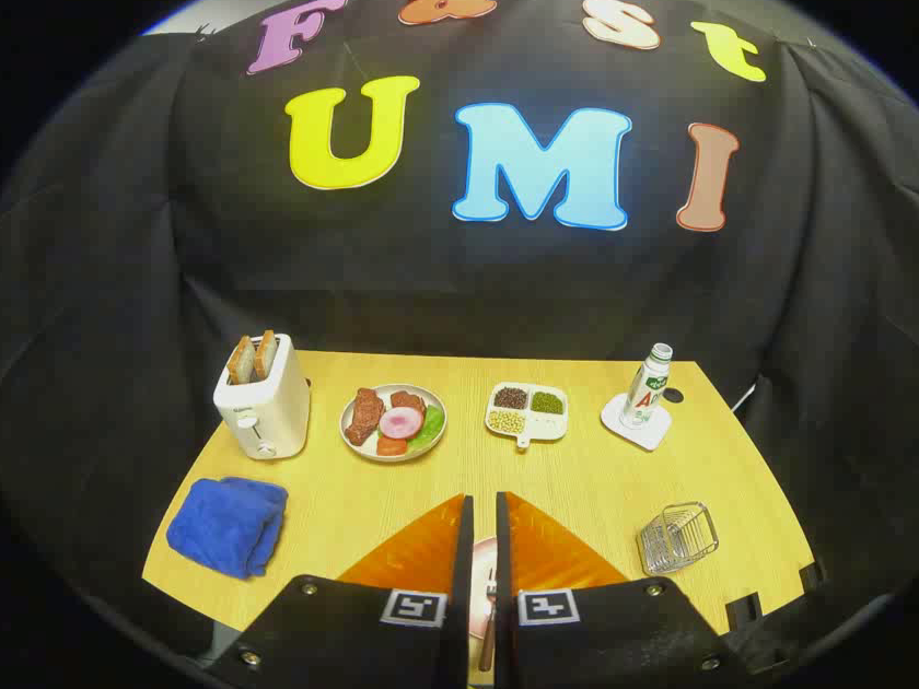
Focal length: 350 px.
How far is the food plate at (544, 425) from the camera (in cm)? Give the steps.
Actual span ≈ 16.0 cm
Edges: (484, 412), (566, 419)
Span in the image = √((566 − 484)² + (419 − 412)²) = 82 px
Distance from the camera = focal length × actual span / span in the image = 350 × 16.0 / 82 = 68.3 cm
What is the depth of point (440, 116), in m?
0.520
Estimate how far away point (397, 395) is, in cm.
65.7
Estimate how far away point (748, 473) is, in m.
0.541
